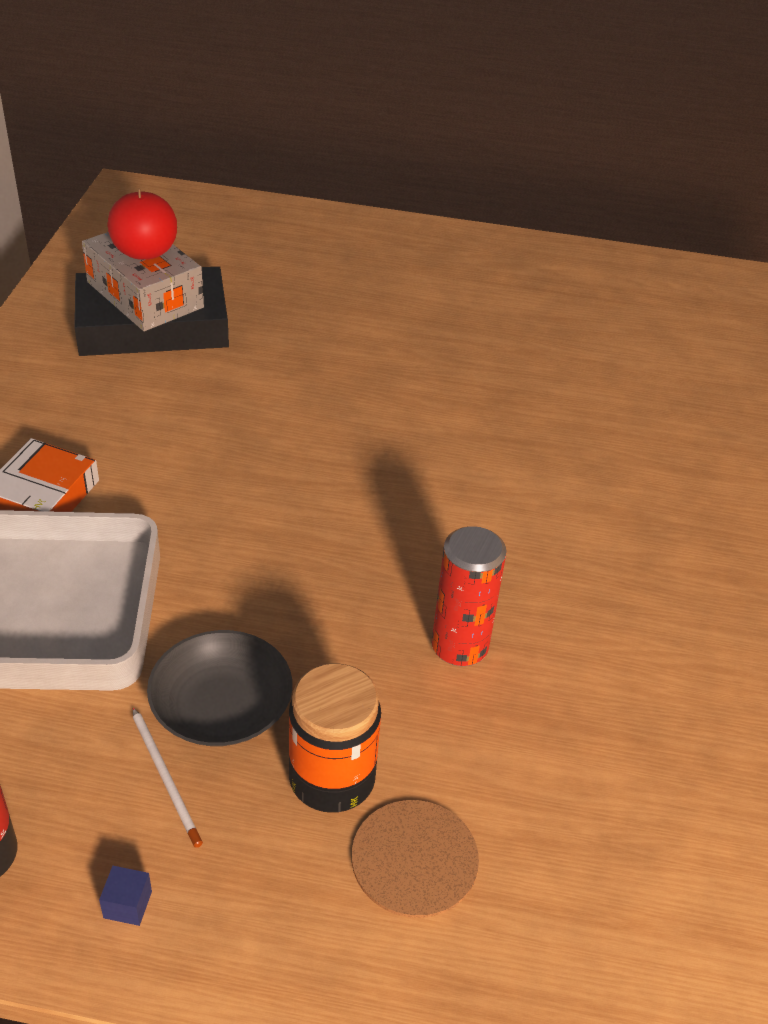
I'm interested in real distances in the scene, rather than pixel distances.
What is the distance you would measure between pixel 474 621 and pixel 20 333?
700mm

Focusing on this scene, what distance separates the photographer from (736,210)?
3369 mm

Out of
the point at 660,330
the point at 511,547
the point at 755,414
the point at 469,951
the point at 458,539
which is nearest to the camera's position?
the point at 469,951

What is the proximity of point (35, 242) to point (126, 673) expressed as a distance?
7.510 ft

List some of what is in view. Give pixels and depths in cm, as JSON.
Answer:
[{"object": "can", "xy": [468, 595], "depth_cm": 100.4}, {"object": "bowl", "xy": [219, 688], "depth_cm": 103.7}]

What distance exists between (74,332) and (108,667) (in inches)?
21.28

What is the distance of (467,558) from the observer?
0.987m

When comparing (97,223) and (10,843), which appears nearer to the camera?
(10,843)

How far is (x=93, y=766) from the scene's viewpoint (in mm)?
978

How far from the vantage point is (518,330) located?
1.459 metres

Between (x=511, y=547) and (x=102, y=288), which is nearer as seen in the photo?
(x=511, y=547)

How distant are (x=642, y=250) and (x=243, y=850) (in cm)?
103.1

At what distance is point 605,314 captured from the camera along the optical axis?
4.903 ft

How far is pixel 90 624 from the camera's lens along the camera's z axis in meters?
1.082

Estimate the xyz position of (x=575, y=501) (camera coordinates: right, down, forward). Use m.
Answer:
(0.201, -0.011, 1.242)

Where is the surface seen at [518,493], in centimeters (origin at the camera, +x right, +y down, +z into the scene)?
(14.2, -1.9, 124.6)

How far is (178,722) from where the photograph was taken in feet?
3.289

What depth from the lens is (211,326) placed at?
1.375m
